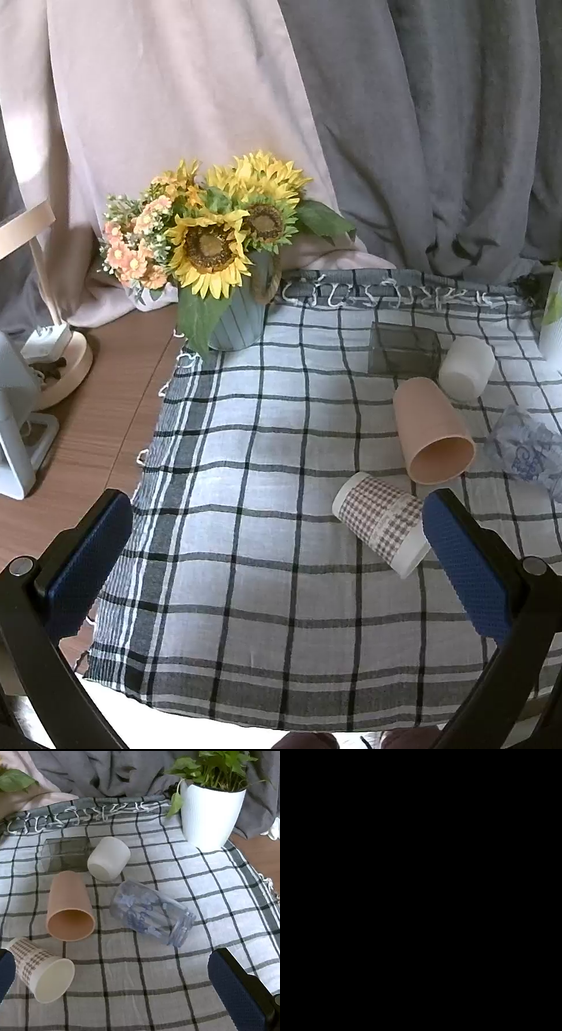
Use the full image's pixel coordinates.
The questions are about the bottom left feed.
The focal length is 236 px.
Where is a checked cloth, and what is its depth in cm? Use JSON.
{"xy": [108, 1022], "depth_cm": 28.0}
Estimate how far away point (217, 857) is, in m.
0.47
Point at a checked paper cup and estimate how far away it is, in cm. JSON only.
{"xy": [41, 974], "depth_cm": 26.7}
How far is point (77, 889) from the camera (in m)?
0.37
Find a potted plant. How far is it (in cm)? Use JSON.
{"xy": [213, 819], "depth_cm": 42.3}
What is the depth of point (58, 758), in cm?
48.5
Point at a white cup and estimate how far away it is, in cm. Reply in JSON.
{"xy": [109, 858], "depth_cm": 41.9}
